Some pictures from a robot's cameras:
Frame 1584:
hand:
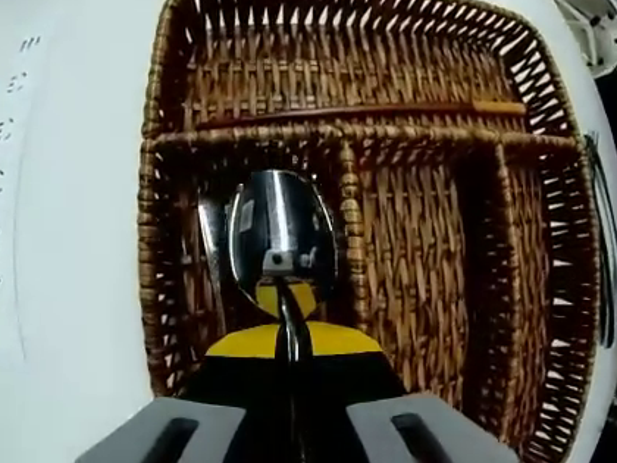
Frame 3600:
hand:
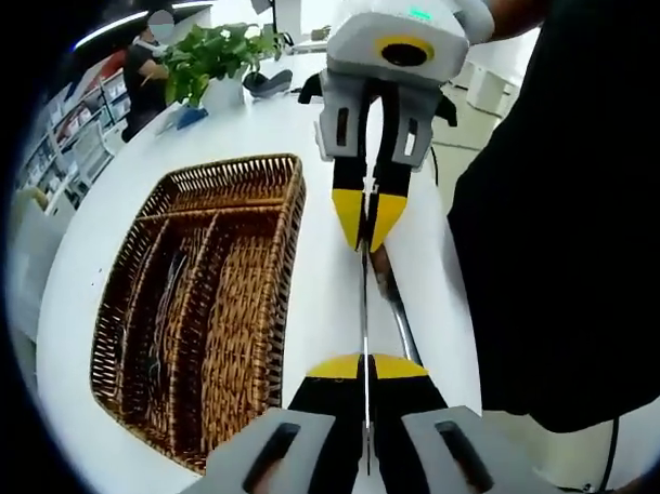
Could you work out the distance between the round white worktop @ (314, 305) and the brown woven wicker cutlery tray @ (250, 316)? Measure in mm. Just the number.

67

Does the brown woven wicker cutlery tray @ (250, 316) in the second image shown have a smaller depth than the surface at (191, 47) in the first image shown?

No

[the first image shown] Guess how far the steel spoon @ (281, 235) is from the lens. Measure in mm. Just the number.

118

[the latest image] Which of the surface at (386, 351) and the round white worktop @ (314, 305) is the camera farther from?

round white worktop @ (314, 305)

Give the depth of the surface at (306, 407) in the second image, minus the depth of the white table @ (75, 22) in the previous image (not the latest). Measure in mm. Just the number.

-86

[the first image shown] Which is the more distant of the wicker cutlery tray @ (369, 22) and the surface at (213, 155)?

wicker cutlery tray @ (369, 22)

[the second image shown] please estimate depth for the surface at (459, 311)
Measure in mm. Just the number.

200

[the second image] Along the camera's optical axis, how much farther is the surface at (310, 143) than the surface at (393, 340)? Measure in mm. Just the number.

197

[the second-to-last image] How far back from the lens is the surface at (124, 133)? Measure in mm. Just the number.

154

